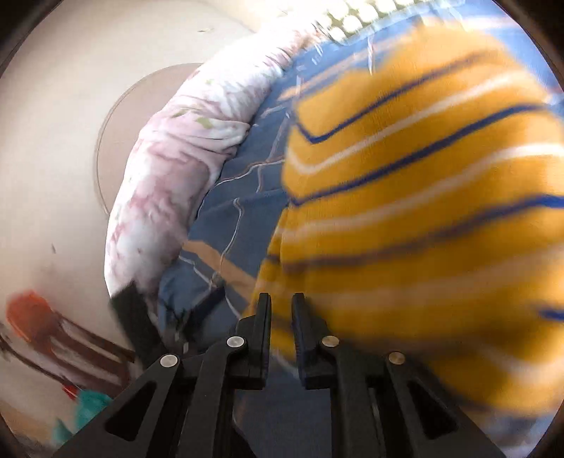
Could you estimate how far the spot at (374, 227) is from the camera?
The depth is 11.2 centimetres.

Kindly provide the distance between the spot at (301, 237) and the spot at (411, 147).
I get 9.5 centimetres.

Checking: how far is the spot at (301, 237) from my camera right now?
Estimated at 15.3 centimetres.

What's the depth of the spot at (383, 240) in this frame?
The depth is 10.6 centimetres.

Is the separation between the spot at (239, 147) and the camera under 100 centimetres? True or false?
True

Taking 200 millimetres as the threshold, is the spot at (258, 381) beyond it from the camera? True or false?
False

